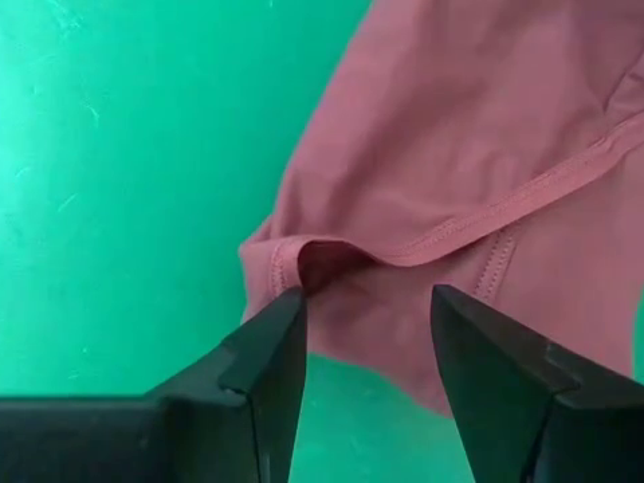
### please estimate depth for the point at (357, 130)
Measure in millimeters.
About 120 mm

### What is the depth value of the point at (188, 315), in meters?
About 0.134 m

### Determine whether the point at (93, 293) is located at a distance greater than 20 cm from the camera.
No

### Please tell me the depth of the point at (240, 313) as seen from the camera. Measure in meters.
About 0.134 m

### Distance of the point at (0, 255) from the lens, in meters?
About 0.136 m

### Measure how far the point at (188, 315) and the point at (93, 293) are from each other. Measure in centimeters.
About 3.1 cm

